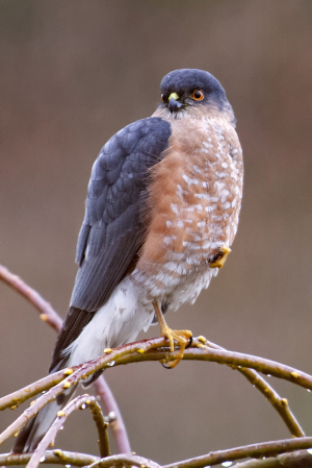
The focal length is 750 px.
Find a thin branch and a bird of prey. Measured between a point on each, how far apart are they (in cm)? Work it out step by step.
Thin branch: at (268, 395), depth ≈ 42.2 cm
Bird of prey: at (151, 225), depth ≈ 52.0 cm
Offset across the image ≈ 11.7 cm
Depth offset = 52.0 - 42.2 = 9.8 cm
Straight-line distance = √(offset across the image² + depth offset²) = √(11.7² + 9.8²) = 15.3 cm
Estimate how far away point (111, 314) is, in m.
0.534
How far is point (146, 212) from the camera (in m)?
0.522
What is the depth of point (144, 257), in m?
0.523
